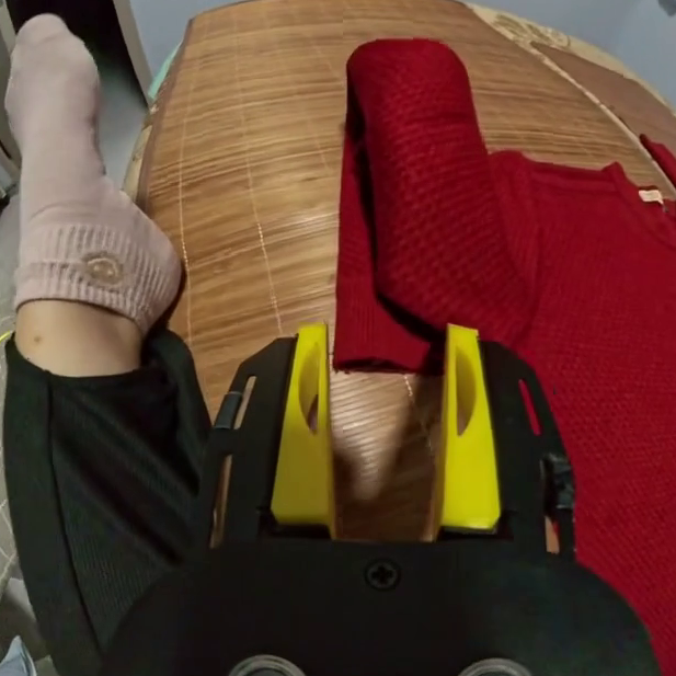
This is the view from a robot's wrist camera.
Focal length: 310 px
The real-world distance between the spot at (319, 230) and the spot at (304, 80) is approximately 11.0 in.
The real-world distance between the spot at (641, 262) and the spot at (215, 310) is approximately 16.9 in.
The real-world distance between the spot at (168, 247) and the spot at (556, 196) is approximately 14.4 in.
From the lens, the spot at (641, 262) is about 8.8 in away.
